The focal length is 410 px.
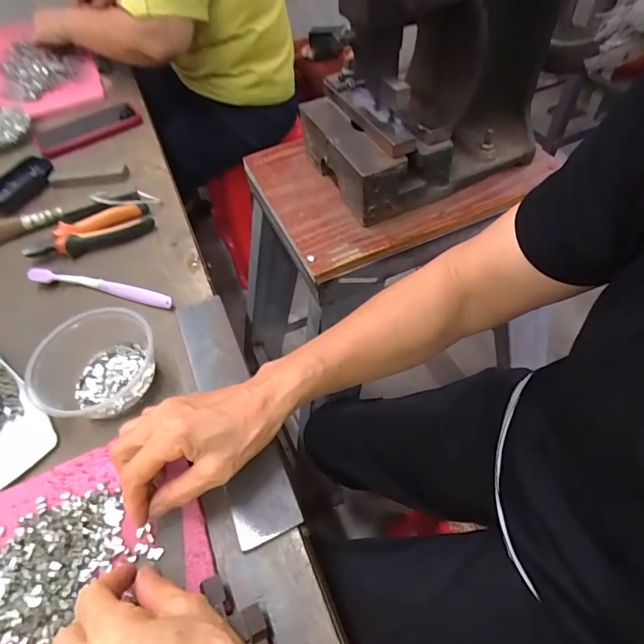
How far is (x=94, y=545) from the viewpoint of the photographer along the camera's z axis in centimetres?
30.3

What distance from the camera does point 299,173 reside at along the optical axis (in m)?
0.638

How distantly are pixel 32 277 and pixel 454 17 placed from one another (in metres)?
0.611

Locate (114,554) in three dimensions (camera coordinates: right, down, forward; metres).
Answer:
(-0.150, 0.168, 0.299)

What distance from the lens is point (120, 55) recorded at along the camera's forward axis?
0.797 meters

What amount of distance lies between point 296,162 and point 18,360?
18.31 inches

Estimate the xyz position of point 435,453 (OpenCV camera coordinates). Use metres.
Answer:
(0.151, 0.175, 0.550)

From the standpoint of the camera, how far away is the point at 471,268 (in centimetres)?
35.0

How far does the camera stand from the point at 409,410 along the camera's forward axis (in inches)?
23.09

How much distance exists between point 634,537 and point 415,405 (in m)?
0.344

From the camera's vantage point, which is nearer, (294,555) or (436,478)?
(294,555)

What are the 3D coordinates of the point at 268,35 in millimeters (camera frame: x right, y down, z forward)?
(-118, -634, 915)

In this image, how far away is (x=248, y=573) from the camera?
0.977ft

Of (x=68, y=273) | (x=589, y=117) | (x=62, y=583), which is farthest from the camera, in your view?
(x=589, y=117)

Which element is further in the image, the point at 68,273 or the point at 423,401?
the point at 423,401

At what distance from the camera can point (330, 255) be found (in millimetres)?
529

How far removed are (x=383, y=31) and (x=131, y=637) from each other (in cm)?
55.5

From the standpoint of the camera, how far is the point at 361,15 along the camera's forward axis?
22.60 inches

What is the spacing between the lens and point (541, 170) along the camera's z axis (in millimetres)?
591

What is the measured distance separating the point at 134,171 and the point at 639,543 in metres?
0.691

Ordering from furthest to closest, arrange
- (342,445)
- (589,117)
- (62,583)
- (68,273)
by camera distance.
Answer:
(589,117), (342,445), (68,273), (62,583)

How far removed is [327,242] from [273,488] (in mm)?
324

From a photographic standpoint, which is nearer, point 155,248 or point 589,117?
point 155,248
